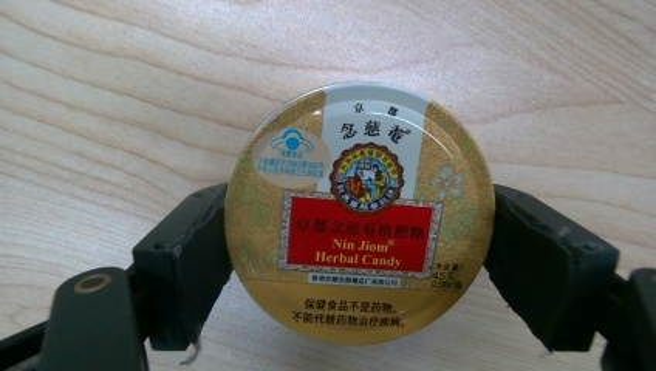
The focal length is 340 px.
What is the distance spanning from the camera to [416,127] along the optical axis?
0.071 metres

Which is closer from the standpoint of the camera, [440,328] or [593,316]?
[593,316]

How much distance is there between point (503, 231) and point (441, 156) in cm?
2.5

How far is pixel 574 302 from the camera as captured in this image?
6.3cm

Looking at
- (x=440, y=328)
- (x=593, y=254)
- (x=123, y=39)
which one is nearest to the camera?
(x=593, y=254)

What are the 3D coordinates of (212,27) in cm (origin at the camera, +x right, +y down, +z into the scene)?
(-3.3, -4.5, 9.5)

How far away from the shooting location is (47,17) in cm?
9.2

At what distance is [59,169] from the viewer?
100 millimetres

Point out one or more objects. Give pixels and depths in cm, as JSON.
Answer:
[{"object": "wooden tabletop", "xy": [116, 93], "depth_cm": 9.7}, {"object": "round candy tin", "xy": [358, 212], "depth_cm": 7.4}]

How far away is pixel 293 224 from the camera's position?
0.243ft

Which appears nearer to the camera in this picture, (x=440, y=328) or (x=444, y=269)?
(x=444, y=269)

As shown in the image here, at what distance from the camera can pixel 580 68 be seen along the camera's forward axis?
0.104 meters

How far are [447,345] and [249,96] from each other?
110mm

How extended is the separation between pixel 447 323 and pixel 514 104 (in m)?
0.078

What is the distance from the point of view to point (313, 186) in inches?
2.84

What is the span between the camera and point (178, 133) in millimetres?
100

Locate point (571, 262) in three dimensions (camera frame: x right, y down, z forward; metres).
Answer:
(0.044, 0.014, 0.061)

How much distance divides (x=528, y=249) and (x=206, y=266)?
0.069m
